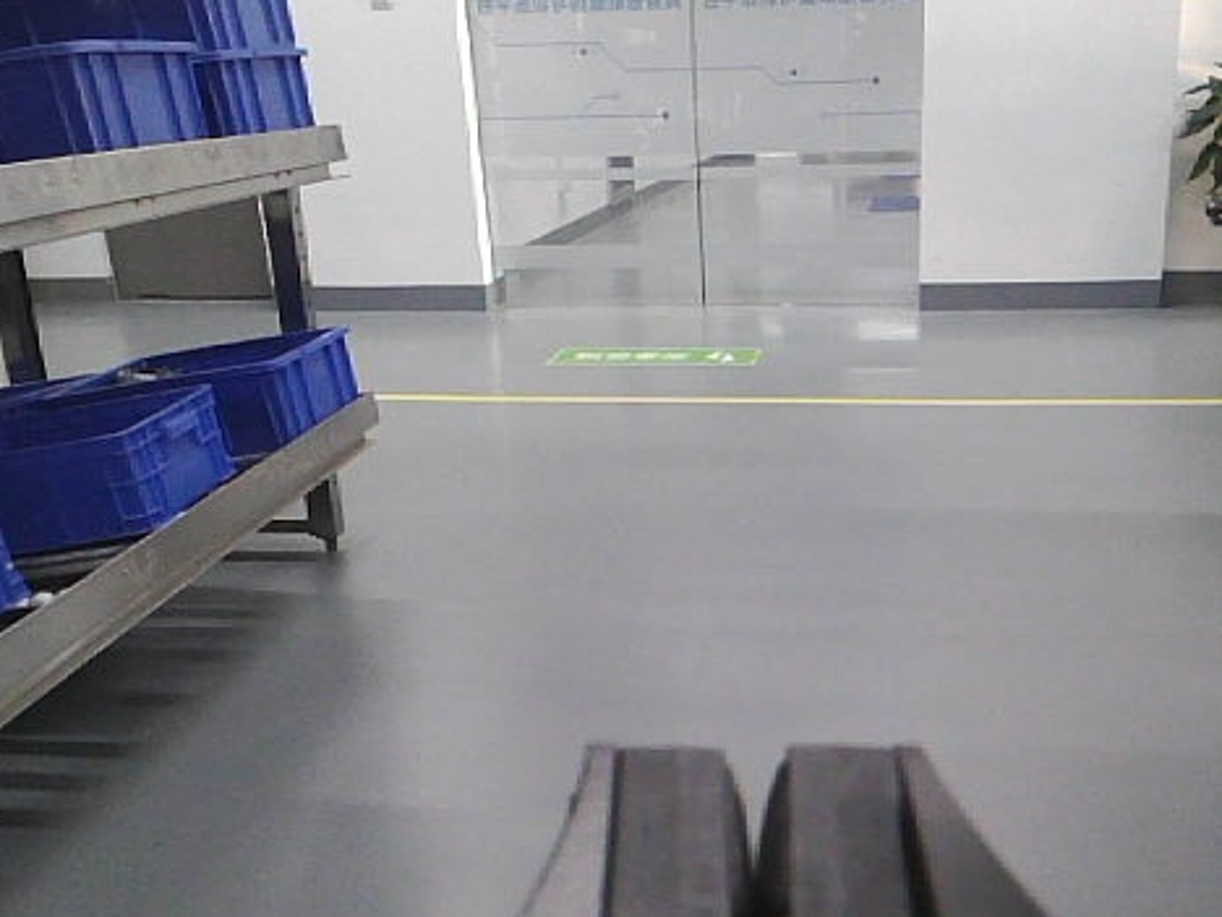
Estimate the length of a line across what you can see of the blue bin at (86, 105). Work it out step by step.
Real size ≈ 13.9 cm
Edges: (78, 43), (92, 150)
Size in pixels = √((92 − 78)² + (150 − 43)²) = 108 px
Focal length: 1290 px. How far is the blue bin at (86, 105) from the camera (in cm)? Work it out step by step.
Depth = focal length × real size / size in pixels = 1290 × 13.9 / 108 = 166.0 cm
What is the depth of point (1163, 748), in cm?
191.8
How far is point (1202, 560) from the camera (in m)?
2.593
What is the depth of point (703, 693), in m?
2.127
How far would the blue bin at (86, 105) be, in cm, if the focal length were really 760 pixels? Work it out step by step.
Depth = focal length × real size / size in pixels = 760 × 13.9 / 108 = 97.8 cm
